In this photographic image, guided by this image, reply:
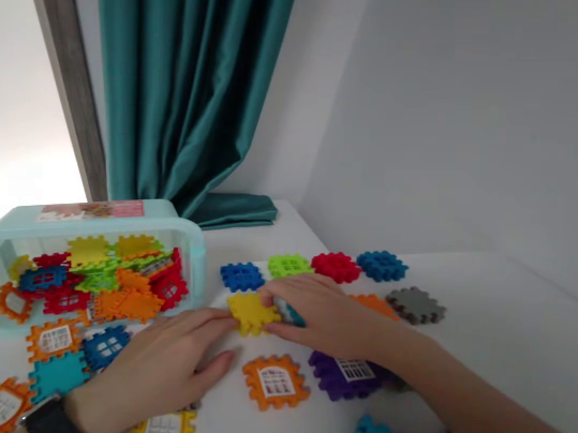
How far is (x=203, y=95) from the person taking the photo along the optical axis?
75.3 cm

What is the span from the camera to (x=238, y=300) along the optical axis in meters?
0.393

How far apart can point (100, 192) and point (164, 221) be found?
2.455 ft

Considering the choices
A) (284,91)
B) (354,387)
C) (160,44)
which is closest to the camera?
(354,387)

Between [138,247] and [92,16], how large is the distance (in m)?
0.702

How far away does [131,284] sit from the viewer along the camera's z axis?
1.267 ft

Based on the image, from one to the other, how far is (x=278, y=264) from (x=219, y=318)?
0.161 m

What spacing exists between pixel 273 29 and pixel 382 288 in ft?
2.121

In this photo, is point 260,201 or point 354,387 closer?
point 354,387

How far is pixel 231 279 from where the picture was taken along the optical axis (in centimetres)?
45.6

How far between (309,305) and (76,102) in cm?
82.7

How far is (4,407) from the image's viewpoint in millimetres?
262

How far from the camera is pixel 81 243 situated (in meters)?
0.384

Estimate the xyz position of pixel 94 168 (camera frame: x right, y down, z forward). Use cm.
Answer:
(-56.2, -18.5, 86.7)

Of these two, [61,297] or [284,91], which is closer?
[61,297]

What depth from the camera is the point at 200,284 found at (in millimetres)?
359

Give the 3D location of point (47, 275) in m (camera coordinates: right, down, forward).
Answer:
(-0.293, 0.099, 0.356)

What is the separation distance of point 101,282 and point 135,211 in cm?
16.1

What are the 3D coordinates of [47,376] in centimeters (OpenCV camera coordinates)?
(-23.2, 21.2, 28.8)

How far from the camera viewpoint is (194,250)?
1.114 feet

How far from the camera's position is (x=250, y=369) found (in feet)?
1.138

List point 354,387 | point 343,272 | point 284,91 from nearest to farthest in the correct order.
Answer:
point 354,387
point 343,272
point 284,91

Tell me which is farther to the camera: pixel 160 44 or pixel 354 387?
pixel 160 44
